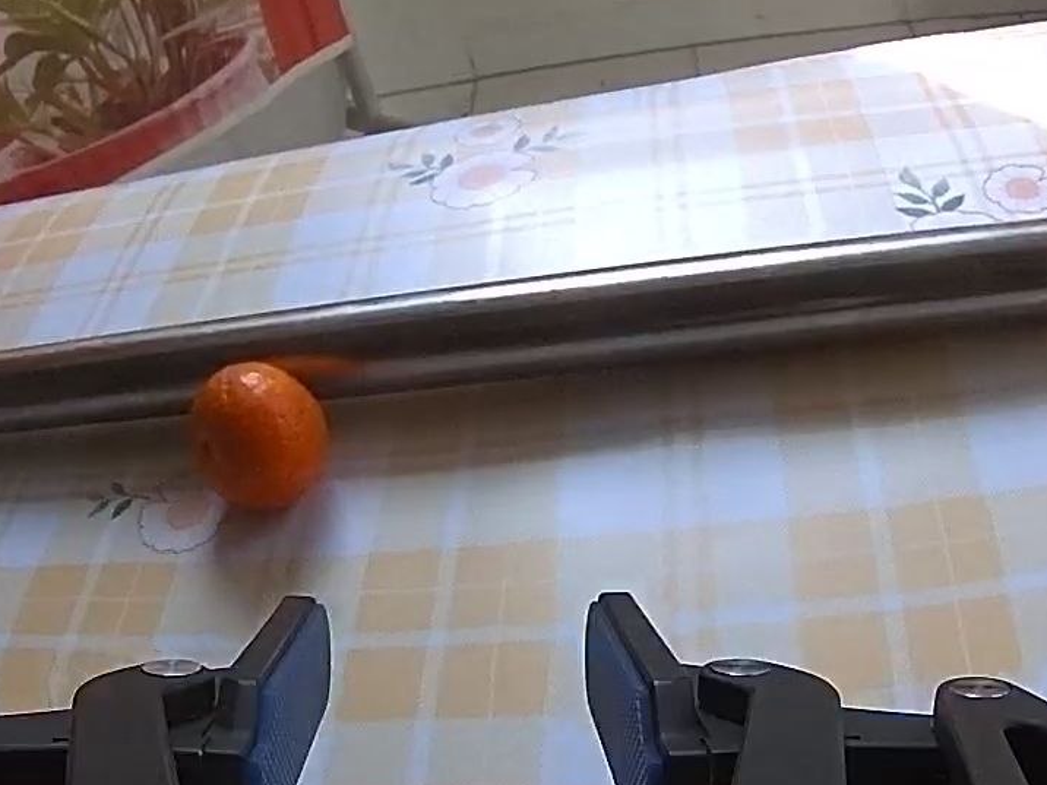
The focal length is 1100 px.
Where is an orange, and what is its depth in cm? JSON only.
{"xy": [259, 433], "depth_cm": 28.2}
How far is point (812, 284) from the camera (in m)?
0.278
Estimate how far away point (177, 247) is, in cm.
42.2
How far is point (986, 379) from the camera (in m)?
0.265
